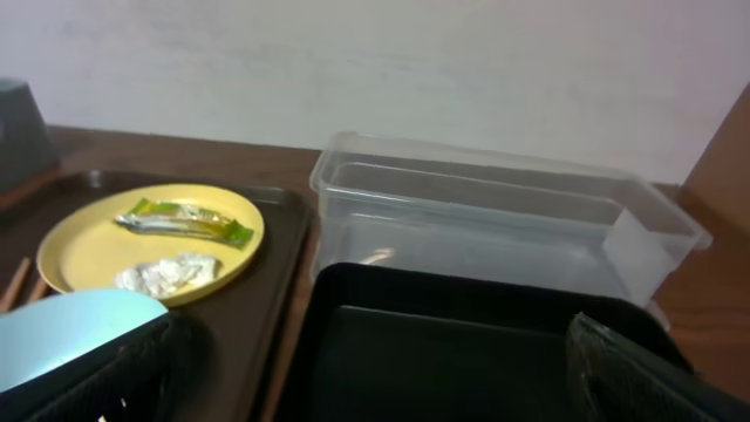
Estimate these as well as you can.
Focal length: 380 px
Compared to the black tray at x=428, y=347, does the plate at x=89, y=247 lie to the left or the right in this wrist-camera image? -> Left
Toward the black tray at x=428, y=347, does the plate at x=89, y=247 need to move up or down in the image? -> Down
